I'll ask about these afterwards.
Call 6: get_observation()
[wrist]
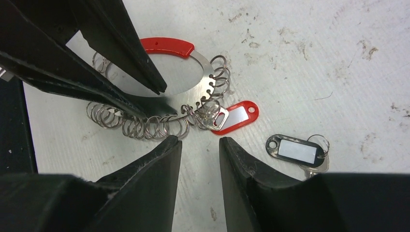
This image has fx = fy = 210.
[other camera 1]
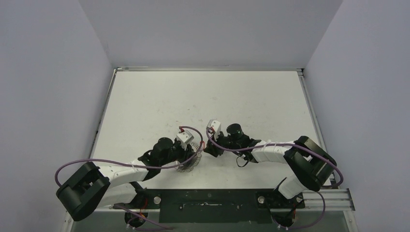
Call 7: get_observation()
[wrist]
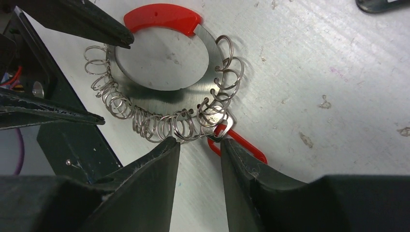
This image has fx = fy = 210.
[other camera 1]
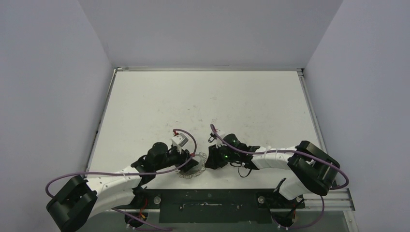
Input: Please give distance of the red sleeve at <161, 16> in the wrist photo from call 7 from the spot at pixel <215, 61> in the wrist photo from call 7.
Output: The Euclidean distance from the red sleeve at <161, 16> in the wrist photo from call 7 to the spot at pixel <215, 61> in the wrist photo from call 7 measures 61 millimetres.
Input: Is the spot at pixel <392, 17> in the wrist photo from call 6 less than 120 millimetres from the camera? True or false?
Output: False.
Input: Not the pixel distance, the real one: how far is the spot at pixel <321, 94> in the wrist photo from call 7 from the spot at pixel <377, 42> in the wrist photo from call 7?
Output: Between the spot at pixel <321, 94> in the wrist photo from call 7 and the spot at pixel <377, 42> in the wrist photo from call 7, the distance is 34 millimetres.
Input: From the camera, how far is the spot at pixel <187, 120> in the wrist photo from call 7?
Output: The camera's distance to the spot at pixel <187, 120> in the wrist photo from call 7 comes out to 170 millimetres.
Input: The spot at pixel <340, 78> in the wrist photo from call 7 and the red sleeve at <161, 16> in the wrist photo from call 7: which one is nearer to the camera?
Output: Depth-wise, of the spot at pixel <340, 78> in the wrist photo from call 7 and the red sleeve at <161, 16> in the wrist photo from call 7, the nearer is the spot at pixel <340, 78> in the wrist photo from call 7.
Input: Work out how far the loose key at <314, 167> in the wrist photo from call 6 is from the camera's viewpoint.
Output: The camera sees the loose key at <314, 167> in the wrist photo from call 6 at a depth of 175 millimetres.
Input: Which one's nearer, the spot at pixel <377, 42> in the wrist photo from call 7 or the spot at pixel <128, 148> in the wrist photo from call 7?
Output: Comparing the spot at pixel <377, 42> in the wrist photo from call 7 and the spot at pixel <128, 148> in the wrist photo from call 7, the smaller distance from the camera belongs to the spot at pixel <377, 42> in the wrist photo from call 7.
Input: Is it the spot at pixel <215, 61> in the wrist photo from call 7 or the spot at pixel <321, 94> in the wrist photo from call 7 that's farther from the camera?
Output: Of the spot at pixel <215, 61> in the wrist photo from call 7 and the spot at pixel <321, 94> in the wrist photo from call 7, the one farther from the camera is the spot at pixel <215, 61> in the wrist photo from call 7.
